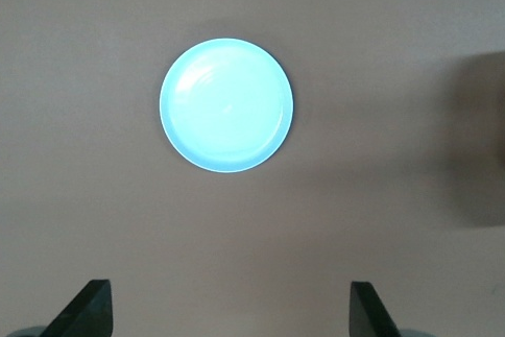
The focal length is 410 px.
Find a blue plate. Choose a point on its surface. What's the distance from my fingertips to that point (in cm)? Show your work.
Where the fingertips would meet: at (230, 304), depth: about 16.4 cm
Blue plate: at (225, 95), depth: about 57.3 cm
Forward = object depth - fingertip depth = 57.3 - 16.4 = 40.9 cm
Right of the fingertips: about -3.2 cm
Down from the fingertips: about -14.2 cm
Distance = sqrt(forward^2 + right^2 + down^2) = sqrt(40.9^2 + (-3.2)^2 + (-14.2)^2) = 43.4 cm
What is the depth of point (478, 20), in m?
0.562
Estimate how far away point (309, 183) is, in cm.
59.8
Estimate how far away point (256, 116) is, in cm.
57.6
